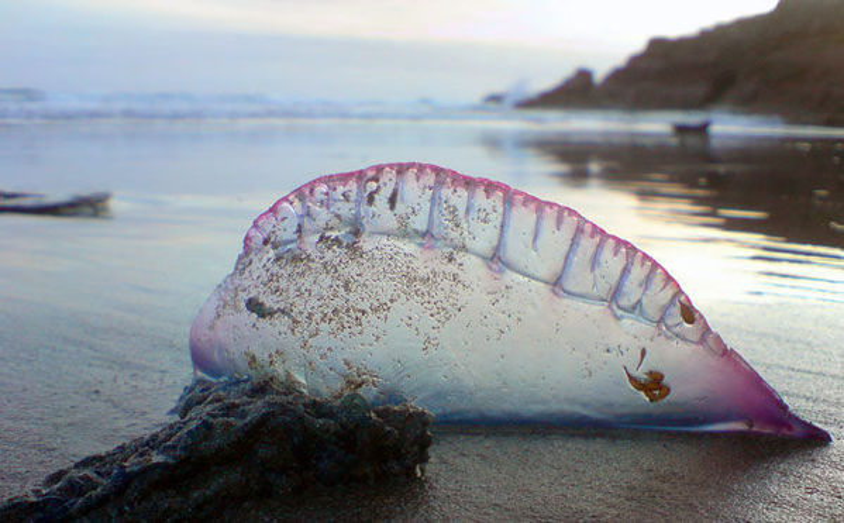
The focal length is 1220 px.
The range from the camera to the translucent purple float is 31.8 cm.
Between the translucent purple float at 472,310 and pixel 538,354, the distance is 2.1 cm.
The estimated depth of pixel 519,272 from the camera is 31.7 cm.
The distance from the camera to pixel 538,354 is 31.8 cm.
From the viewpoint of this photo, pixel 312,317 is 31.8 cm away.
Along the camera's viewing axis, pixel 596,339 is 31.8 cm out.
